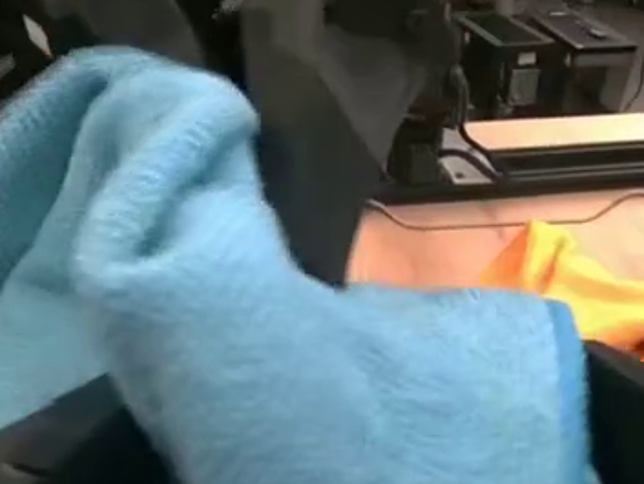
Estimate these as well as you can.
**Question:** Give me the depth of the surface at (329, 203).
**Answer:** 4.2 inches from the camera.

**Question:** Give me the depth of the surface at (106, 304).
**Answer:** 2.6 inches from the camera.

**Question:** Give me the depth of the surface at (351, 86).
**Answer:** 4.7 inches from the camera.

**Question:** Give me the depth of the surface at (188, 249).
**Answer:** 2.7 inches from the camera.

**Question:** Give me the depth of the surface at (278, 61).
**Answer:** 4.1 inches from the camera.

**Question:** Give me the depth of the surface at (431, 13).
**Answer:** 4.9 inches from the camera.

